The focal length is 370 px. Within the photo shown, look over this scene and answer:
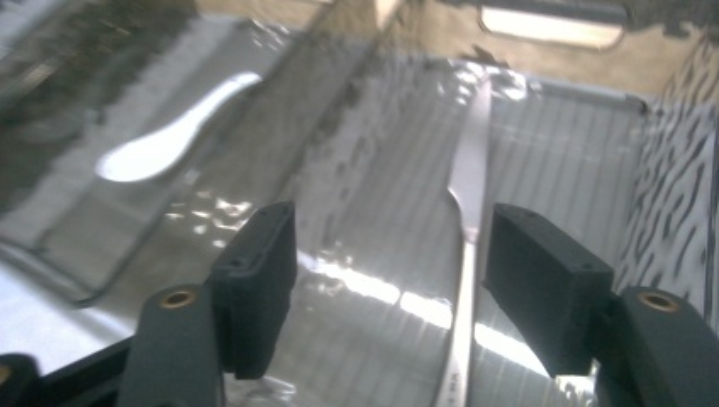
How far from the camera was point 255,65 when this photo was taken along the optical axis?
1.028 ft

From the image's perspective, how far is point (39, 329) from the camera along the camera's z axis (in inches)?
8.70

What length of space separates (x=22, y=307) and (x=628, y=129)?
0.397 metres

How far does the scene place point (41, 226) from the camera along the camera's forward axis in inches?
10.22

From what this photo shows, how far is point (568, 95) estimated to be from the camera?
0.821ft

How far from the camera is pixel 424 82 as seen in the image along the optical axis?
10.82 inches

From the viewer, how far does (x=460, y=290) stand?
19.2cm

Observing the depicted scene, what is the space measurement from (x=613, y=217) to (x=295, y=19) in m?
0.286

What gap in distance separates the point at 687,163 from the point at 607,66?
10.6cm

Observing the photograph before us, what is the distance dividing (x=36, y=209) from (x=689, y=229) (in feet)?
1.255

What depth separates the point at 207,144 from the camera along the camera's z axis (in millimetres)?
272

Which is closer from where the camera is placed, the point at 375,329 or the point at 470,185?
the point at 375,329

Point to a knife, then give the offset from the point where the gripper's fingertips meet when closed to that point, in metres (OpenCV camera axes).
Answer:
(465,223), offset (0.052, 0.005, 0.099)

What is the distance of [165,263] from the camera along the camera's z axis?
0.165 m

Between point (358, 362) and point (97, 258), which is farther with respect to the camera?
point (97, 258)

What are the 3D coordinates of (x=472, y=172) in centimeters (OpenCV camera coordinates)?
(7.0, -2.0, 22.9)

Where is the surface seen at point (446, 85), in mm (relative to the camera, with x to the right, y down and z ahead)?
(64, -86, 270)

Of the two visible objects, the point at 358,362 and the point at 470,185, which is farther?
the point at 470,185
